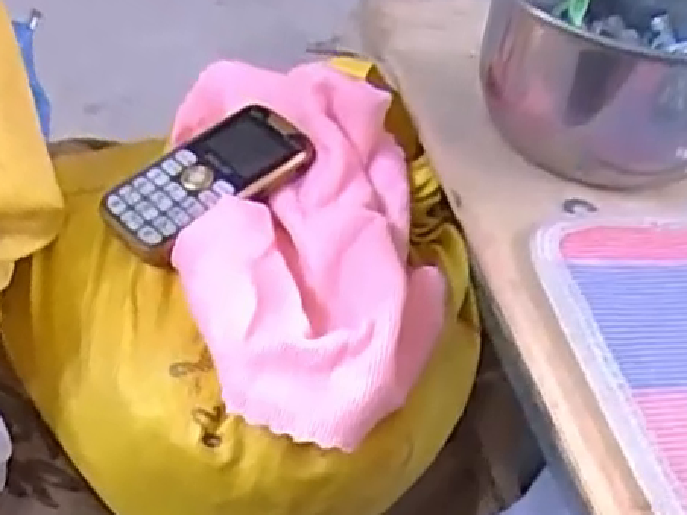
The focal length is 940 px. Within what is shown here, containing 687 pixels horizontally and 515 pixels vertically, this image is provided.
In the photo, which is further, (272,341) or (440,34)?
(440,34)

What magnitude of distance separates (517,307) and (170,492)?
0.690 ft

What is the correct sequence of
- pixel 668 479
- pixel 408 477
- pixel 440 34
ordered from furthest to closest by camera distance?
1. pixel 440 34
2. pixel 408 477
3. pixel 668 479

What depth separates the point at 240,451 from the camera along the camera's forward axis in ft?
1.587

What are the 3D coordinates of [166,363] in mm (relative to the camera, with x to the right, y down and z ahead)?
(-96, 58, 502)

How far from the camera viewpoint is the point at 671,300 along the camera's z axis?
0.470 m

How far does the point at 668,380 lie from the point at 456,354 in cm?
14.3

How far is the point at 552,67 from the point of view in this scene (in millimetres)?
684

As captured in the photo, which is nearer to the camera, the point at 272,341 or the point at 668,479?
the point at 668,479

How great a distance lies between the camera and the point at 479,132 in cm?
58.1

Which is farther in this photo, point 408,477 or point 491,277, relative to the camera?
point 408,477

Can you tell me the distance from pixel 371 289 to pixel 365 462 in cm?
9.3

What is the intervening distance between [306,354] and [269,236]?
0.088m

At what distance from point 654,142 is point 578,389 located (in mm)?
182

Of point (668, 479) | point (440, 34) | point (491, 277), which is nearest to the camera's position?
point (668, 479)

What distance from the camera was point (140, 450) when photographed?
49.1 cm

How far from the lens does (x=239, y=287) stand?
0.508 m

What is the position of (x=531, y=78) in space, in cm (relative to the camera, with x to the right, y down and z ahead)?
(13.2, -12.5, 69.6)

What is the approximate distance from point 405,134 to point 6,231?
24.8cm

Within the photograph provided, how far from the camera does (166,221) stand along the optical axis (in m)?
0.533

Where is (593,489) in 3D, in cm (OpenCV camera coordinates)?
(10.2, 9.6, 38.8)

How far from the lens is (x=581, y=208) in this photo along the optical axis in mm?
520

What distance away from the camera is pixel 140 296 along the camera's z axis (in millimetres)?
521
